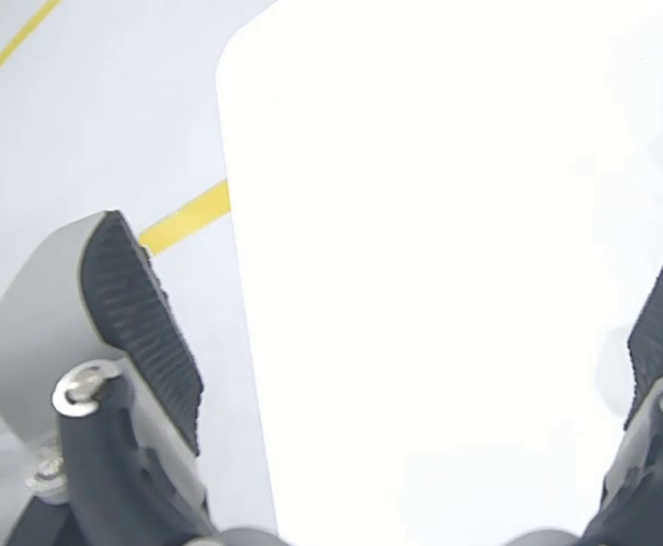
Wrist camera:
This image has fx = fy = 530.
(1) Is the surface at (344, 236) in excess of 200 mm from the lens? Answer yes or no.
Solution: yes
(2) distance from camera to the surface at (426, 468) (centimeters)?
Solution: 37.0 cm
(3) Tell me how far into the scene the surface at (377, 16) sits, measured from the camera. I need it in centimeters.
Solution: 44.8 cm
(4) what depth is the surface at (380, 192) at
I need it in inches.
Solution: 16.6 in
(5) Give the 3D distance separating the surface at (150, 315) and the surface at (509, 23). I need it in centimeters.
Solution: 36.6 cm
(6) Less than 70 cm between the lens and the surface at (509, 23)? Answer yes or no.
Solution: yes
